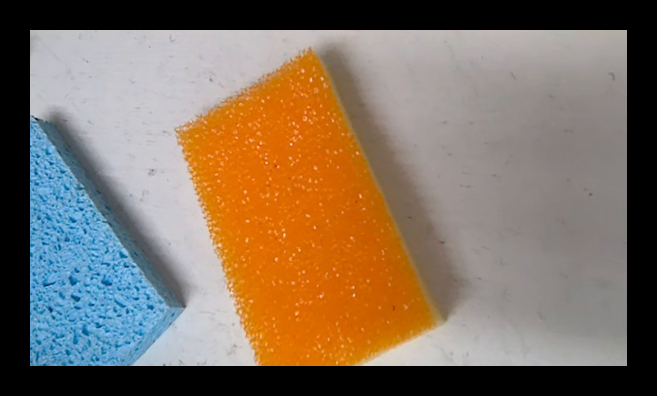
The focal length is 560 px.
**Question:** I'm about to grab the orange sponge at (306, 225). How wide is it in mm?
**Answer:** 69 millimeters.

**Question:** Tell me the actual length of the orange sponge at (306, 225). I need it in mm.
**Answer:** 114 millimeters.

